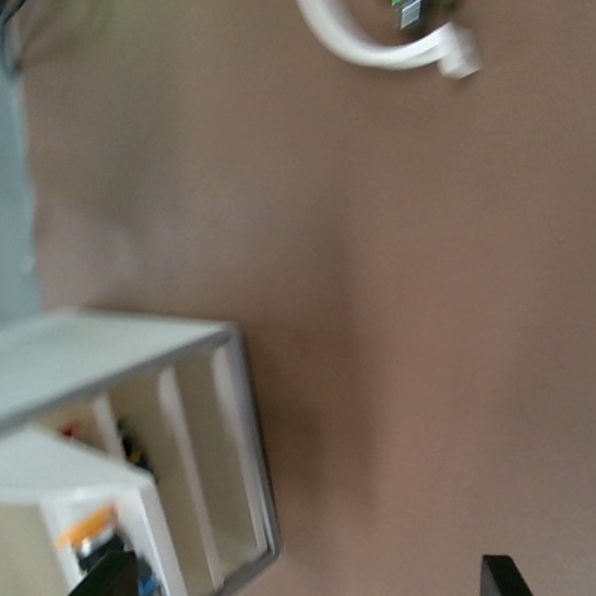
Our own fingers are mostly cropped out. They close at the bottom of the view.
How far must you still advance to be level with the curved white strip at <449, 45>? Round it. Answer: Roughly 20 centimeters
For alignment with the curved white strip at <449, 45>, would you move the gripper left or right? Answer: Right
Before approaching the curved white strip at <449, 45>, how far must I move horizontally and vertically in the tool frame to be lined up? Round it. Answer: 7 centimeters right, then 24 centimeters up
